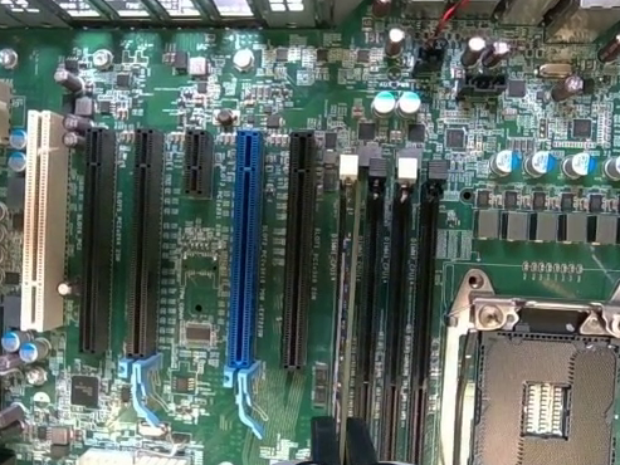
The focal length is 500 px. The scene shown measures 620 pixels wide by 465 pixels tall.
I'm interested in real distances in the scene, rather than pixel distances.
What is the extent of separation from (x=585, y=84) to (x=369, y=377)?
137mm

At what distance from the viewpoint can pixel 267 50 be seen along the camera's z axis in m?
0.20

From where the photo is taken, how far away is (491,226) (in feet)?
0.61

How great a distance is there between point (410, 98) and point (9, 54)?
0.16 metres

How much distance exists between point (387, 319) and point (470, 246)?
0.04 meters

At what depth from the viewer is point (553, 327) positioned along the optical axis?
185mm

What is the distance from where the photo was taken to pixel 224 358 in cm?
19.7

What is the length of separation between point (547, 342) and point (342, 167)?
10.1cm

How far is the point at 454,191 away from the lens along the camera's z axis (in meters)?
0.19

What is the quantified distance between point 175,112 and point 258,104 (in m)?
0.03

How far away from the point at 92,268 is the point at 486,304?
0.15 m

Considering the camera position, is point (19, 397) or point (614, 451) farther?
point (19, 397)

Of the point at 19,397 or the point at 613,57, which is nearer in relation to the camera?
the point at 613,57

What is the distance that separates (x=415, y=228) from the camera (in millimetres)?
190

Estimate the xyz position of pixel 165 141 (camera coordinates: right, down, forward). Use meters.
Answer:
(-0.058, -0.037, 0.200)

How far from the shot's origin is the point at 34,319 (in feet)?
0.62

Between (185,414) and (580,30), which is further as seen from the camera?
(185,414)

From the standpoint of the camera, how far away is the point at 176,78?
0.656ft

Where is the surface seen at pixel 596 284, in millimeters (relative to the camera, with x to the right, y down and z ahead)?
(107, 20, 185)

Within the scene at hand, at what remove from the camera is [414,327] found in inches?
7.45

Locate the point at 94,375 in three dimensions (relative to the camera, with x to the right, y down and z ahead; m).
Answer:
(-0.090, 0.059, 0.202)
